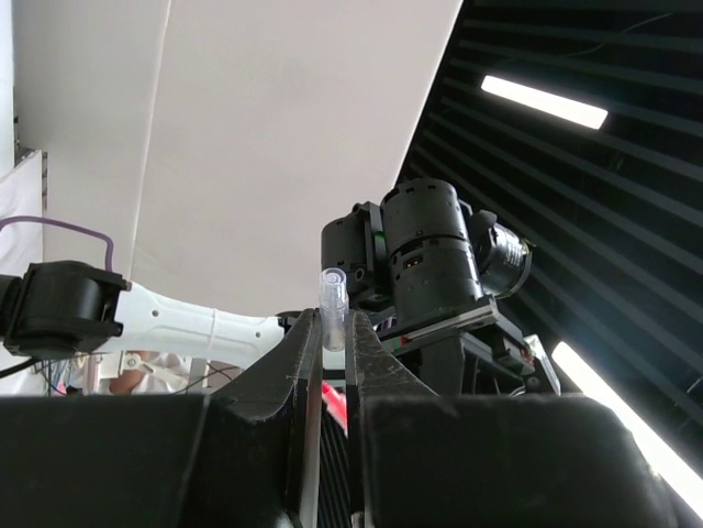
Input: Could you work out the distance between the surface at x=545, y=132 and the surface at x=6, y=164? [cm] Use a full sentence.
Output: The distance separating the surface at x=545, y=132 and the surface at x=6, y=164 is roughly 312.7 cm.
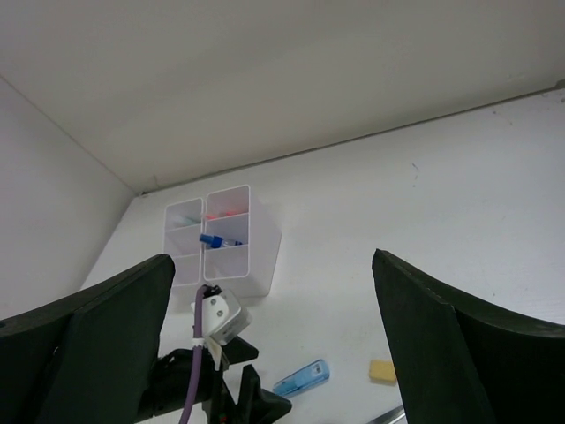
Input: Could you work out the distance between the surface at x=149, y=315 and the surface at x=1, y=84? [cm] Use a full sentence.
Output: The distance separating the surface at x=149, y=315 and the surface at x=1, y=84 is roughly 102.8 cm.
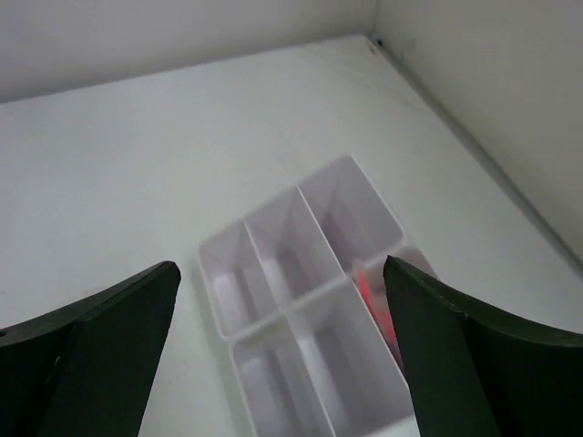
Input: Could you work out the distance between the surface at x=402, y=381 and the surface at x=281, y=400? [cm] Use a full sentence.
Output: The distance separating the surface at x=402, y=381 and the surface at x=281, y=400 is roughly 13.4 cm.
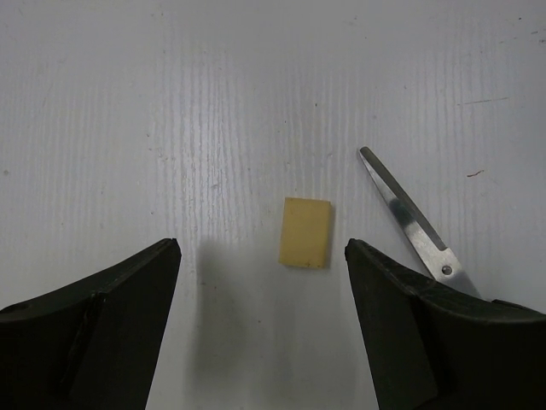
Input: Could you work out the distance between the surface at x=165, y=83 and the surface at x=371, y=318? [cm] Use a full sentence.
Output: The distance separating the surface at x=165, y=83 and the surface at x=371, y=318 is roughly 15.4 cm.
